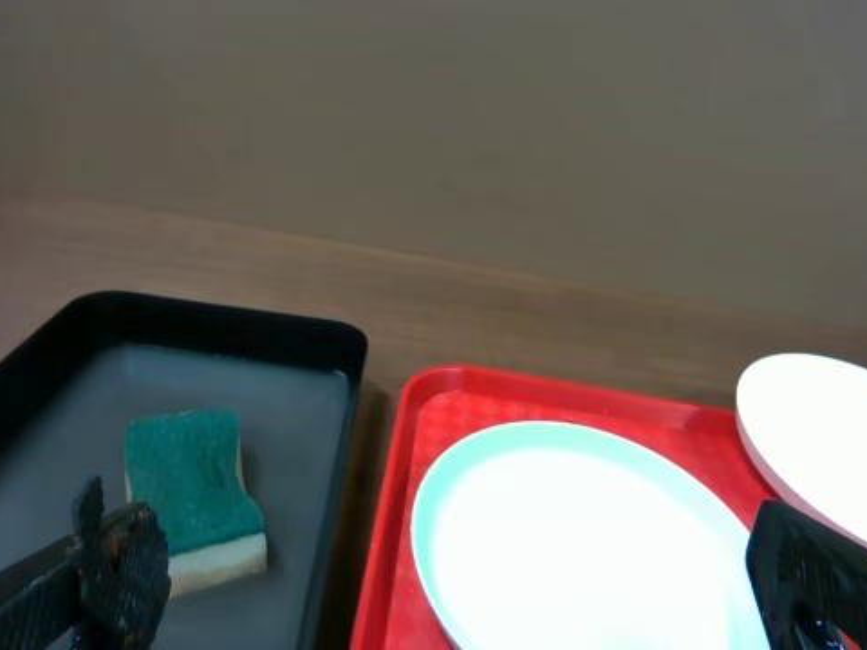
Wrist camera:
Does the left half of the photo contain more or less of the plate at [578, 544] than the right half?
less
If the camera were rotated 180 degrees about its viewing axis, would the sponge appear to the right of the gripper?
yes
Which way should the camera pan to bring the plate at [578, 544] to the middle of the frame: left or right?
right
